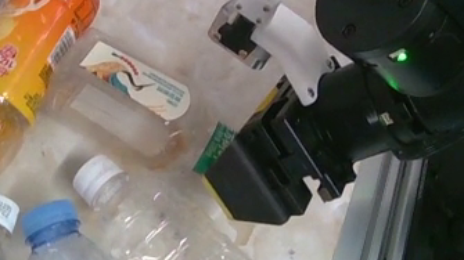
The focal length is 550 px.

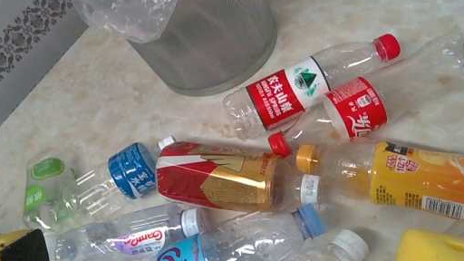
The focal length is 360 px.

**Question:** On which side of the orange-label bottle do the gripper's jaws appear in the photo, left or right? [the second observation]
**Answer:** left

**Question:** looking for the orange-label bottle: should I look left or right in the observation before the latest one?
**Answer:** left

